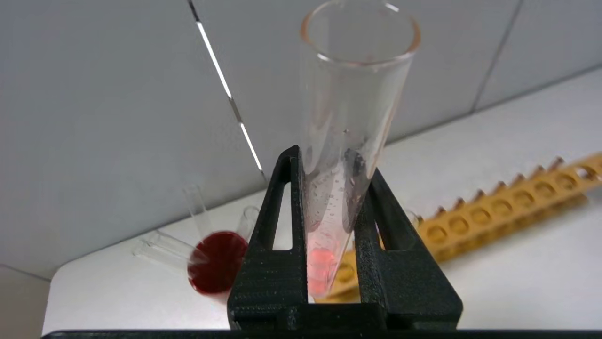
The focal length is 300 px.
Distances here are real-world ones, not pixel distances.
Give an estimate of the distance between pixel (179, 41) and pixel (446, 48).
35.0 cm
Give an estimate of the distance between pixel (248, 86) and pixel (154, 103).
11.1 cm
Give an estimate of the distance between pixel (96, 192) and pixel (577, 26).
76.5 cm
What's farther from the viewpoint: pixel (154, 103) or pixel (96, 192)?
pixel (96, 192)
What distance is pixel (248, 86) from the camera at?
37.3 cm
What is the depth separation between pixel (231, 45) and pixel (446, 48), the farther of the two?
9.5 cm
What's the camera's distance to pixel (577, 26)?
47.3 cm
